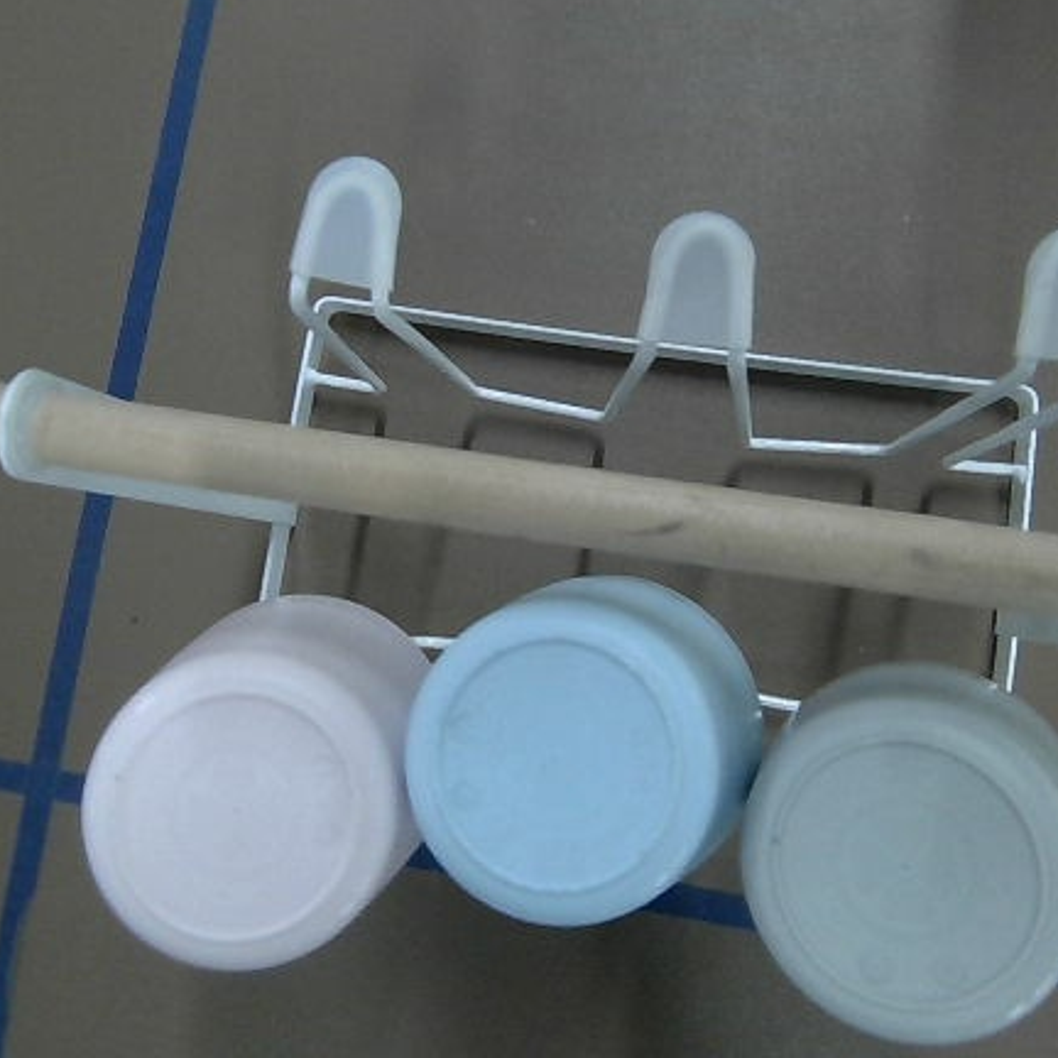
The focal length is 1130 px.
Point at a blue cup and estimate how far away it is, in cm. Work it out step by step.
Pixel: (584, 738)
Endpoints: (512, 603), (658, 895)
Apparent size = √((658 − 512)² + (895 − 603)²) = 326 px
Real size ≈ 5.6 cm
Distance = focal length × real size ÷ apparent size = 1130 × 5.6 ÷ 326 = 19.4 cm
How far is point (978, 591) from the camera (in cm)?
18.1
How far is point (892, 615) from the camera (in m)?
0.349
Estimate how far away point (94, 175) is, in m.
0.393
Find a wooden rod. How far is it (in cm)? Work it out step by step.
Pixel: (931, 557)
Endpoints: (669, 559), (680, 484)
Apparent size = √((680 − 669)² + (559 − 484)²) = 76 px
Real size ≈ 1.3 cm
Distance = focal length × real size ÷ apparent size = 1130 × 1.3 ÷ 76 = 19.3 cm
